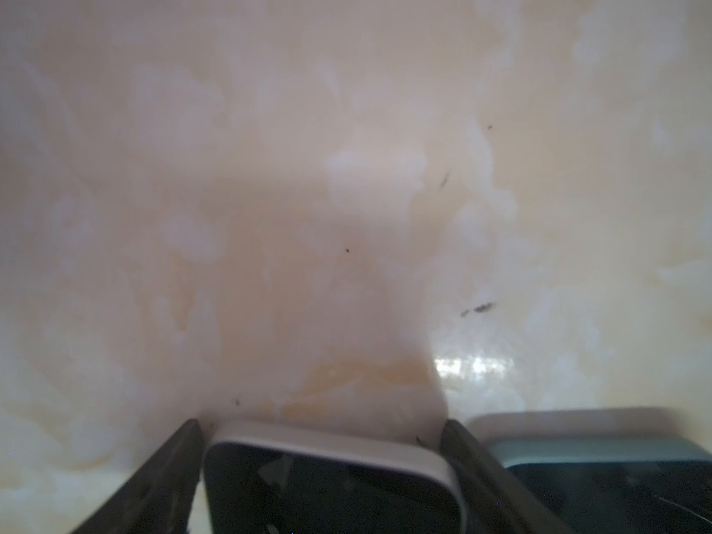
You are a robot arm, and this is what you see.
1. Estimate the camera's range to the point at (633,273).
Approx. 0.096m
2. Estimate the camera's range to the point at (123,278).
Approx. 0.079m
3. Estimate the camera's range to the point at (201,401).
Approx. 0.090m
4. Estimate the camera's range to the point at (55,86).
Approx. 0.068m
5. Estimate the camera's range to the point at (65,160).
Approx. 0.072m
